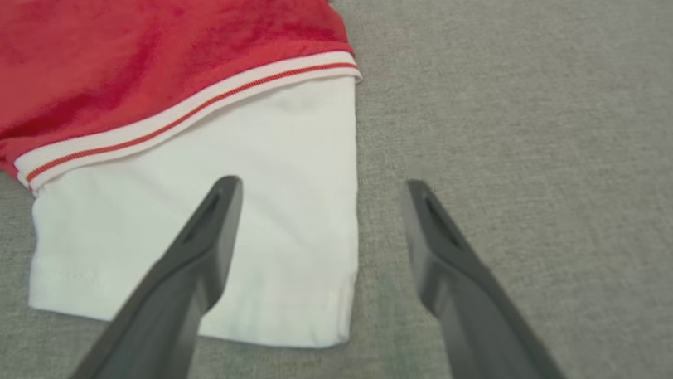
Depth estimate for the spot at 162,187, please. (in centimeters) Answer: 16.3 centimeters.
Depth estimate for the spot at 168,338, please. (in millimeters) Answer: 66 millimeters, roughly.
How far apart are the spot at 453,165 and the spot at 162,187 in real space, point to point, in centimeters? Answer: Estimated: 12.0 centimeters.
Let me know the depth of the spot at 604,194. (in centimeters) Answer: Close to 16.0 centimeters.
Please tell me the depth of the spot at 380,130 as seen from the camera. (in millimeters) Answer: About 179 millimeters.
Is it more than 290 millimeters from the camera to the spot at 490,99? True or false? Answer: false
